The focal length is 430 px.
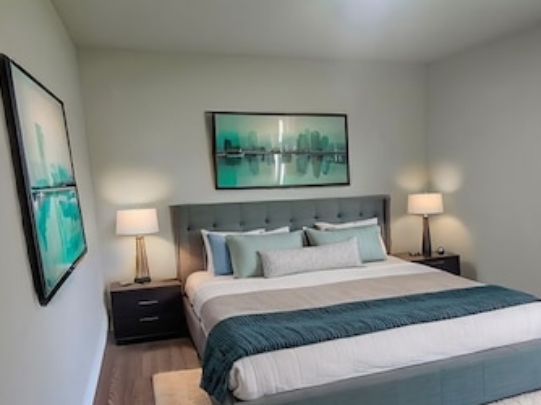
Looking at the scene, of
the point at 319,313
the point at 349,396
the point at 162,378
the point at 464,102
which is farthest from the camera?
the point at 464,102

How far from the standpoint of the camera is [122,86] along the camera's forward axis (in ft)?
13.0

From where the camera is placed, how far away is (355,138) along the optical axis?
4615 mm

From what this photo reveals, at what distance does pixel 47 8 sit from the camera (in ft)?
8.89

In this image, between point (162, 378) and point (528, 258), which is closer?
point (162, 378)

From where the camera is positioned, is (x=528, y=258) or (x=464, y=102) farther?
(x=464, y=102)

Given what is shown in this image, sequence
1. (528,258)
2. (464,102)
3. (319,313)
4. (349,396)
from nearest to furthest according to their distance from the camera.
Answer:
(349,396) < (319,313) < (528,258) < (464,102)

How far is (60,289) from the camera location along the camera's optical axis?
213 cm

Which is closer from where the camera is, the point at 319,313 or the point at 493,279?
the point at 319,313

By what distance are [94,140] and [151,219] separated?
0.88 m

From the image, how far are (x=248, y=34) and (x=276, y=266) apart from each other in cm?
189

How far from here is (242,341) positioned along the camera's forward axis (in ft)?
7.02

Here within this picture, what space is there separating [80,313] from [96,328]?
0.76m

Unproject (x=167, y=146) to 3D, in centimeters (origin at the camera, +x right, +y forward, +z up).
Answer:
(-95, 409, 50)

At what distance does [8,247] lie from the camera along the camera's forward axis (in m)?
1.51

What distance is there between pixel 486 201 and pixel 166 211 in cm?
310

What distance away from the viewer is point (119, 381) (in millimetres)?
2993

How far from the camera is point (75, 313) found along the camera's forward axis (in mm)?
2515

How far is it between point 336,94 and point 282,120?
680mm

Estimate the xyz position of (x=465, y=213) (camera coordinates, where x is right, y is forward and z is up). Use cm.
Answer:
(204, 435, -13)

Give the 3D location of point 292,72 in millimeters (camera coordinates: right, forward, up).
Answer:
(232, 4382, 1278)

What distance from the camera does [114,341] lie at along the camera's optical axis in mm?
3772

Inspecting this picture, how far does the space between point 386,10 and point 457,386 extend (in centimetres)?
252
